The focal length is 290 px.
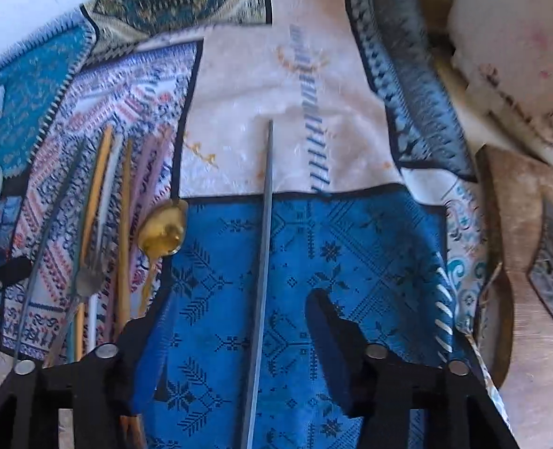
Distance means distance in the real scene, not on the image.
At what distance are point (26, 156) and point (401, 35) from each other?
43.4cm

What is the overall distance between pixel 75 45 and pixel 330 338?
18.80 inches

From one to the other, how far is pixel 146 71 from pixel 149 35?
8.2 centimetres

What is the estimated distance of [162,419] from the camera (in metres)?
0.146

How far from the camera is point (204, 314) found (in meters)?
0.172

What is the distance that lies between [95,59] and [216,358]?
0.368 m

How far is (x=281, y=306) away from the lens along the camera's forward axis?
6.80 inches

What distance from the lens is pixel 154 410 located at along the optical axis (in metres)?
0.148

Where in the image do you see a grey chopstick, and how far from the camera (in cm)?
(261, 271), 17.9 cm

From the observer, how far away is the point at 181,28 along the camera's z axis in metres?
0.276

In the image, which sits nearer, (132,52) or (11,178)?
(11,178)

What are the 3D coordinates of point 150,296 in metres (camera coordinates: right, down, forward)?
(-0.081, 0.048, 0.172)

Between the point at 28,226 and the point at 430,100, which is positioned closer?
the point at 28,226

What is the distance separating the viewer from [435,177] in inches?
7.66

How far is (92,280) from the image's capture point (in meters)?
0.175

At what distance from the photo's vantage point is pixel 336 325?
9.2cm

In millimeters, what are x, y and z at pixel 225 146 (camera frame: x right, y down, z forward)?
(-37, -59, 212)

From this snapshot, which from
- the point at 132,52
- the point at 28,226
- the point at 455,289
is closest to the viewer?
the point at 455,289
